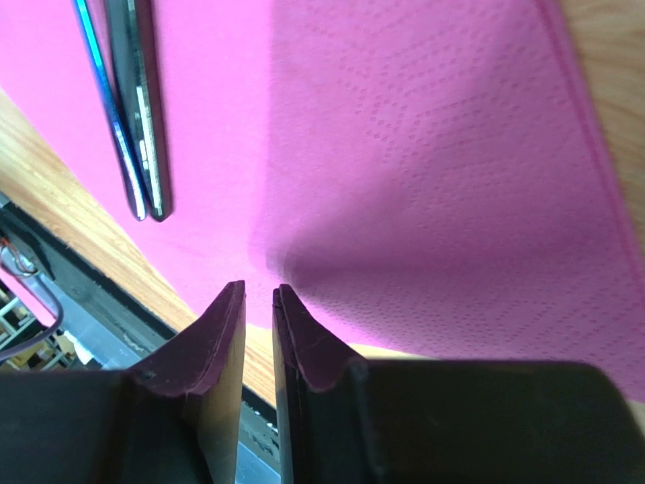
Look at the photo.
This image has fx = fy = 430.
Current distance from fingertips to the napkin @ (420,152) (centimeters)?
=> 8.0 cm
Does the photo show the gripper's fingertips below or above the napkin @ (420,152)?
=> below
